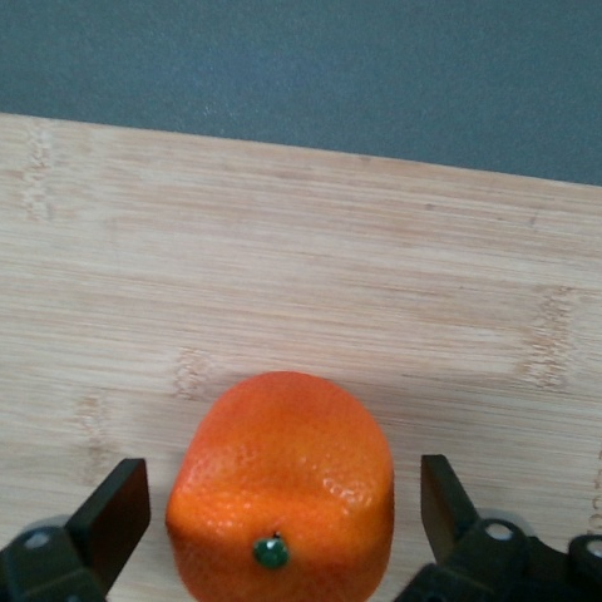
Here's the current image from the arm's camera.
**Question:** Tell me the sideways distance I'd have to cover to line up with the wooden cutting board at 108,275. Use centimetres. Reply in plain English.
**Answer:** 6.3cm left.

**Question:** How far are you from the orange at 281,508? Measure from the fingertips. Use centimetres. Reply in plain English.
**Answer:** Distance is 4.6cm.

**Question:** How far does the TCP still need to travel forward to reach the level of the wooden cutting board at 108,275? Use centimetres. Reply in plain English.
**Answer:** Roughly 1.2cm ahead of the tips.

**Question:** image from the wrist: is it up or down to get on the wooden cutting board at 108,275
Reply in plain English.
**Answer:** Up, in the image.

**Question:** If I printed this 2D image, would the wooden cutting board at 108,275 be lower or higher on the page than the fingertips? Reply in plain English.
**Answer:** The wooden cutting board at 108,275 is higher in the 2D image.

